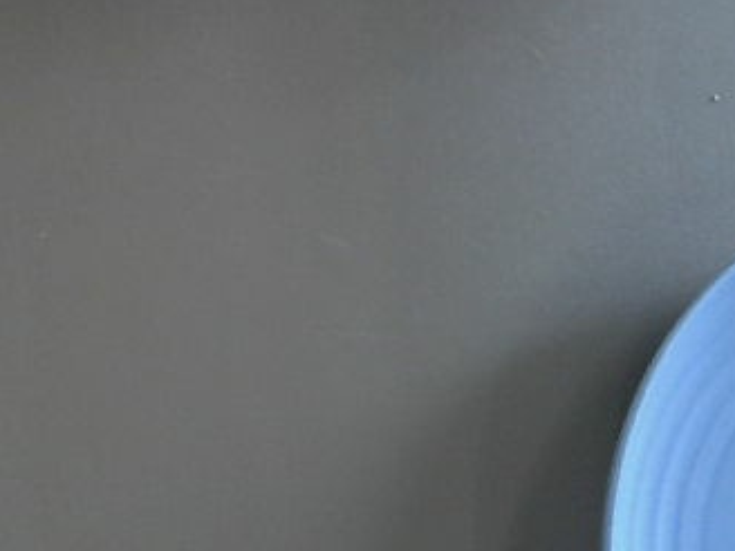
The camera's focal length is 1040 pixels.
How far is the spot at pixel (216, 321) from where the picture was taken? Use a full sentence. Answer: Relative to the camera, the spot at pixel (216, 321) sits at a depth of 29.6 centimeters.
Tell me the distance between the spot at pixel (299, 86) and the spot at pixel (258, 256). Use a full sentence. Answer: A string stretched from the spot at pixel (299, 86) to the spot at pixel (258, 256) would measure 5.4 centimeters.
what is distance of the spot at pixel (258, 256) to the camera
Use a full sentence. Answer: The spot at pixel (258, 256) appears at a camera distance of 30.2 centimeters.
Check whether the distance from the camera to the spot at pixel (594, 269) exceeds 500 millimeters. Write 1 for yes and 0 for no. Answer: 0
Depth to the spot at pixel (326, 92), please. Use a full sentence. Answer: Along the camera's viewing axis, the spot at pixel (326, 92) is 31.5 centimeters out.
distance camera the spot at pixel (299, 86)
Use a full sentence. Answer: The z-distance from the camera to the spot at pixel (299, 86) is 31.3 centimeters.
